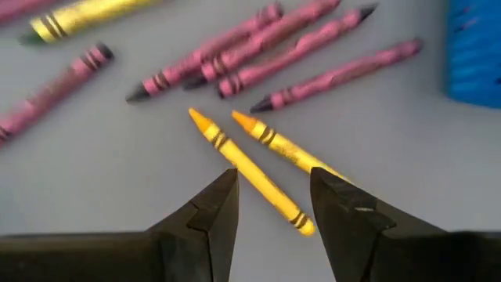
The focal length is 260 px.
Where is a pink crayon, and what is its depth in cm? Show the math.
Location: (362, 66)
Edges: (250, 111), (422, 43)
Apparent size = √((422 − 250)² + (111 − 43)²) = 185 px
Actual size ≈ 9.7 cm
Distance from the camera = focal length × actual size ÷ apparent size = 260 × 9.7 ÷ 185 = 13.6 cm
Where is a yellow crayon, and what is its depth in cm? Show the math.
Location: (221, 142)
Edges: (189, 109), (312, 233)
Apparent size = √((312 − 189)² + (233 − 109)²) = 175 px
Actual size ≈ 9.4 cm
Distance from the camera = focal length × actual size ÷ apparent size = 260 × 9.4 ÷ 175 = 14.0 cm
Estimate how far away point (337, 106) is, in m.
0.137
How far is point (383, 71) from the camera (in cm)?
13.5
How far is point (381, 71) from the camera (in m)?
0.135
